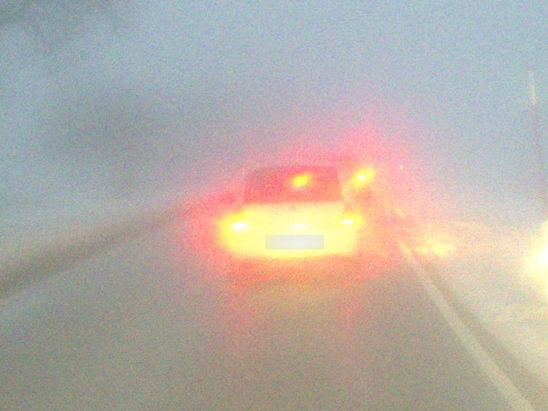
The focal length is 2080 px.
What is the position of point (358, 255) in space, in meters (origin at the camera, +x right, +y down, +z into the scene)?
(0.97, 0.57, 24.01)

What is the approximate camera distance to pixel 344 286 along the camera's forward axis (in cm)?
2405

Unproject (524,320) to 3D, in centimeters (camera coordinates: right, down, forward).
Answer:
(228, 104, 1890)

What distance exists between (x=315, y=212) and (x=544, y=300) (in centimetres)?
544

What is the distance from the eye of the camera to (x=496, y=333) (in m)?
18.1

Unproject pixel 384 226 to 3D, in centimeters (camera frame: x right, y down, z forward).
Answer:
(128, 24, 2413)

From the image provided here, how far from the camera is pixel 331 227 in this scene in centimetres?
2401

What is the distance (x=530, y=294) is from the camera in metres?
18.9

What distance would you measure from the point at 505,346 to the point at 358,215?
7627 millimetres

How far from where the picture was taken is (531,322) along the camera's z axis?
1876 cm

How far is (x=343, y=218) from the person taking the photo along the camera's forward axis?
24.0 metres

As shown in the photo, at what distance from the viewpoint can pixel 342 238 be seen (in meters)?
24.0

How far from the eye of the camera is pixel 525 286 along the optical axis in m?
18.8

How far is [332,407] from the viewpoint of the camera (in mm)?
12795

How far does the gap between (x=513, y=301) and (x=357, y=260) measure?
3.52 m
